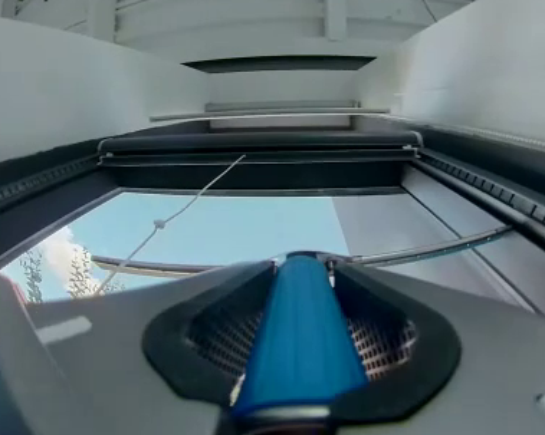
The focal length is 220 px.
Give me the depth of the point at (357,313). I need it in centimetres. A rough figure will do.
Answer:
Roughly 10 cm.
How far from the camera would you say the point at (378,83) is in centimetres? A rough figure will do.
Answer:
Around 61 cm.
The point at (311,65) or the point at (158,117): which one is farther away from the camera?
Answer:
The point at (311,65) is the farther one.
